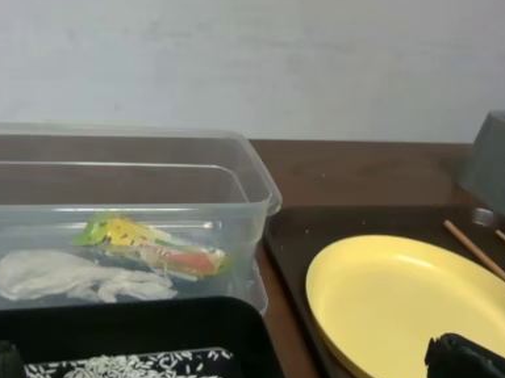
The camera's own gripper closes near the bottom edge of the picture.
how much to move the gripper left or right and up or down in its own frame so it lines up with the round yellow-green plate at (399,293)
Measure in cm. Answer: It's 15.0 cm right and 15.2 cm down.
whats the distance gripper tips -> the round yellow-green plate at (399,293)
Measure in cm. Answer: Around 30.9 cm to the round yellow-green plate.
